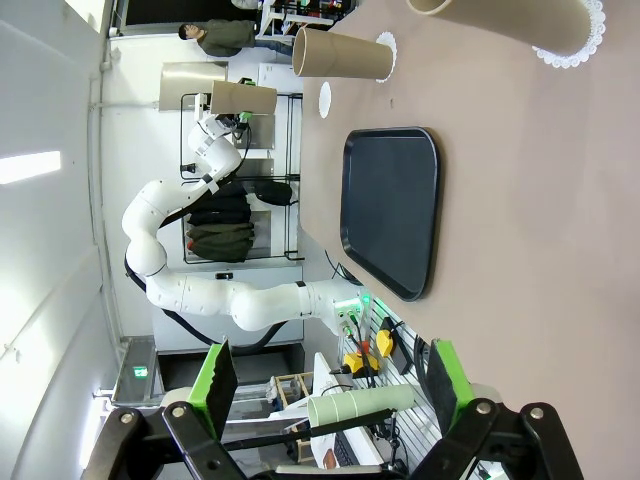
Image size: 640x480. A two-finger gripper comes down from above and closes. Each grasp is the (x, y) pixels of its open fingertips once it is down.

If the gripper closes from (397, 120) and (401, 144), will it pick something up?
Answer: Yes

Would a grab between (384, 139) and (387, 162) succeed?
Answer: No

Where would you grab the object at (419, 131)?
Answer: [[426, 219], [445, 227]]

